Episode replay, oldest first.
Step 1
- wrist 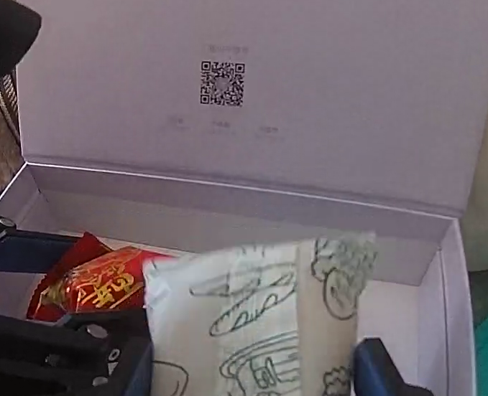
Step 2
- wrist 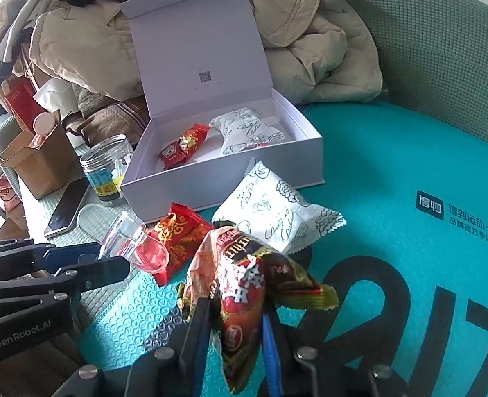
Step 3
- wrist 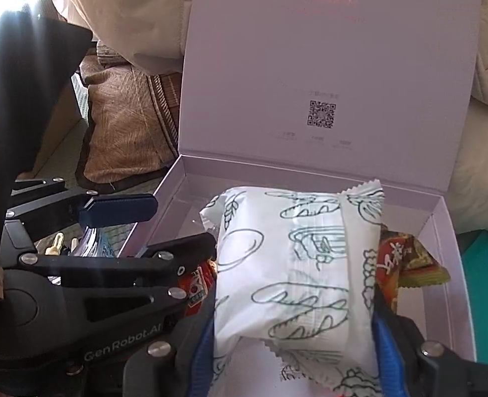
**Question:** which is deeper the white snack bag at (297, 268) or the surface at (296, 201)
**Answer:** Farther: the surface at (296, 201)

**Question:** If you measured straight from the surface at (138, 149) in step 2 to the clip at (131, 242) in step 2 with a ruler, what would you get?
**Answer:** About 7.9 inches, straight-line.

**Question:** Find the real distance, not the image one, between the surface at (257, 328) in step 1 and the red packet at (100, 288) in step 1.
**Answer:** My estimate is 3.7 inches.

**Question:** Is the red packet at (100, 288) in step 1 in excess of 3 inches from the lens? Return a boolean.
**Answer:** True

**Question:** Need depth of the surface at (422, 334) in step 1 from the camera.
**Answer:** Its depth is about 7.6 inches.

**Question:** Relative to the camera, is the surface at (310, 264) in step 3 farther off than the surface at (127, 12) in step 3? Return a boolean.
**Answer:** False

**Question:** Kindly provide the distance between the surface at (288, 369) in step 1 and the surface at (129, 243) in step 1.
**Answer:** They're about 6.6 inches apart.

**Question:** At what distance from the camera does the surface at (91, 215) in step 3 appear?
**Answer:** Its depth is about 6.4 inches.

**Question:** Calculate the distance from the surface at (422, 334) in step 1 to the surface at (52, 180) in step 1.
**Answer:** Estimated: 8.1 inches.

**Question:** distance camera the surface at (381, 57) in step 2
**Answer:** The depth is 17.4 inches.

